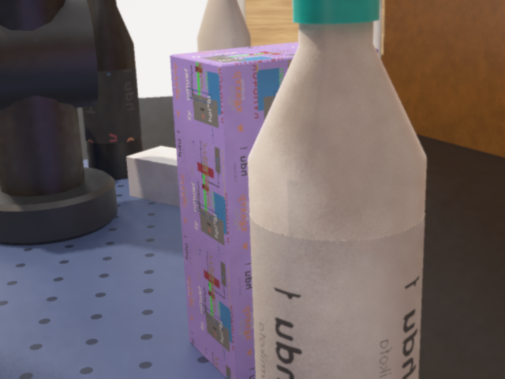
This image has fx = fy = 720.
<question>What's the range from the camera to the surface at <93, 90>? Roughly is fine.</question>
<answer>58 cm</answer>
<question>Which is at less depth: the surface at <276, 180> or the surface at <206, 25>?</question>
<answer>the surface at <276, 180></answer>
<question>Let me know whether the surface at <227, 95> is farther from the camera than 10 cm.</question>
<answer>yes</answer>
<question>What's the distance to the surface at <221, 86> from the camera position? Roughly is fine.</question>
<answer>33 cm</answer>
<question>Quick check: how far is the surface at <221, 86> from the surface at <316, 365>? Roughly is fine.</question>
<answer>14 cm</answer>
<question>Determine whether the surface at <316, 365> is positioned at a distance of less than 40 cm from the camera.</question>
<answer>yes</answer>
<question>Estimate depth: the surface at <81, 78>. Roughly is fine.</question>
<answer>57 cm</answer>
